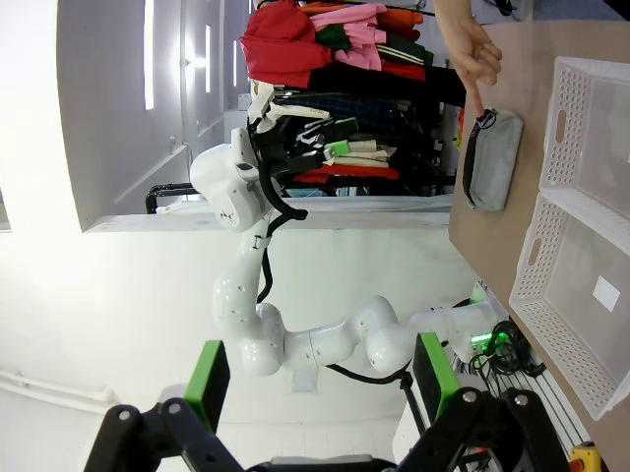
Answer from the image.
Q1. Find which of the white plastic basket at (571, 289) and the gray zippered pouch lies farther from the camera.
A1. gray zippered pouch

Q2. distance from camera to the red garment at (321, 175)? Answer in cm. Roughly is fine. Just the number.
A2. 198

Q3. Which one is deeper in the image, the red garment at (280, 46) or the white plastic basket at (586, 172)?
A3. red garment

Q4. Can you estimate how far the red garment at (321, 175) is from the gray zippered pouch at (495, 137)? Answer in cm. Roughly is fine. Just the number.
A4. 140

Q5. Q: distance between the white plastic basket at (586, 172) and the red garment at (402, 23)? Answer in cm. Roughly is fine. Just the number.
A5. 147

